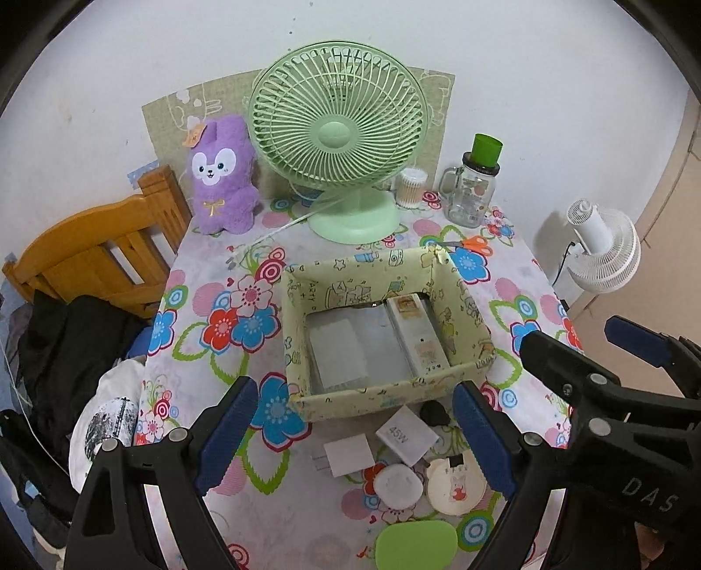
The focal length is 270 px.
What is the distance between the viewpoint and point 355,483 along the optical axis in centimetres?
24.8

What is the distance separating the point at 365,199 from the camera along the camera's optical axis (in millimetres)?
488

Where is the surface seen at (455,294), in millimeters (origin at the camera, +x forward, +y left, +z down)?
(292, -117, -13)

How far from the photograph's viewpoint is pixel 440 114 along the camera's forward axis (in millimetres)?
416

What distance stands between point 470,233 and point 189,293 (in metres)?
0.528

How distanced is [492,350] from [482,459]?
0.180 metres

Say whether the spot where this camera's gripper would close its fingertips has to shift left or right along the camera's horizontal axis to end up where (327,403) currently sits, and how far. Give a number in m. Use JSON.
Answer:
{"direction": "left", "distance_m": 0.021}

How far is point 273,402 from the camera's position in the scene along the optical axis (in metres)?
0.298

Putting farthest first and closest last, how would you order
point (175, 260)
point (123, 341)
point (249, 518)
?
point (123, 341)
point (175, 260)
point (249, 518)

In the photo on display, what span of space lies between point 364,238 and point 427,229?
0.422 feet

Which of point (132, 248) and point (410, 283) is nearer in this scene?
point (410, 283)

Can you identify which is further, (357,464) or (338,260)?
(338,260)

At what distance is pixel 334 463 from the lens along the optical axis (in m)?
0.241

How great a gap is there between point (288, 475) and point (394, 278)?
0.871ft

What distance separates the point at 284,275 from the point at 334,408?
148 mm

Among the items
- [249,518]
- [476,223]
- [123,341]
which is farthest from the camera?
[123,341]

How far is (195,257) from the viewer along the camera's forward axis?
1.424ft

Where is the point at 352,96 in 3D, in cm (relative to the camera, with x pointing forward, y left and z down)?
(21.5, 0.1, -21.5)

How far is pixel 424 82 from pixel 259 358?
54.7cm

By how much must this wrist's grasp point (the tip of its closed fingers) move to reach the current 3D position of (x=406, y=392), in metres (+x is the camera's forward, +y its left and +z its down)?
(0.102, -0.049, 0.044)

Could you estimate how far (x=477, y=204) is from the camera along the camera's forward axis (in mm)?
437

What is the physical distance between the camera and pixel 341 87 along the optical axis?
207 millimetres

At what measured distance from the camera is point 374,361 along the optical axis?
1.065 ft

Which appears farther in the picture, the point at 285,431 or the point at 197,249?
the point at 197,249

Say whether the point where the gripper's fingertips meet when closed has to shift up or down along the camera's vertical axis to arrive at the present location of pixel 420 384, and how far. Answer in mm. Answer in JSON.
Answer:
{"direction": "down", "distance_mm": 32}

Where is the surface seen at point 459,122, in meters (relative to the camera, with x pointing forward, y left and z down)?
(0.430, -0.220, -0.381)

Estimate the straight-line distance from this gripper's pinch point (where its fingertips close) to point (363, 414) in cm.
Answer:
16.6
